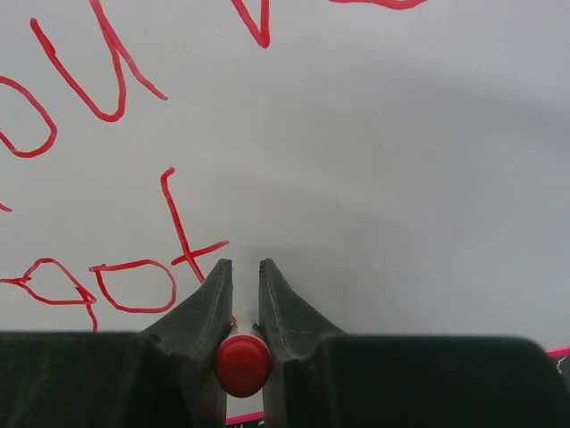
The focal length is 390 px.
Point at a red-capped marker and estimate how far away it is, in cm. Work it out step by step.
Pixel: (243, 357)
Opposite edges: (230, 336), (256, 391)
Apparent size = √((256 - 230)² + (391 - 336)²) = 61 px
Physical size ≈ 1.2 cm
Depth = focal length · physical size / apparent size = 390 · 1.2 / 61 = 7.7 cm
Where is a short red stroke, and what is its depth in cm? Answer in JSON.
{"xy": [118, 51], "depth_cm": 13.1}
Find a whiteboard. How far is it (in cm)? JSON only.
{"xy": [393, 149], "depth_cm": 14.3}
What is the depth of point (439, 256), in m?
0.167
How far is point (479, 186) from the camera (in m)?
0.149
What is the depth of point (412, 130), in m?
0.139
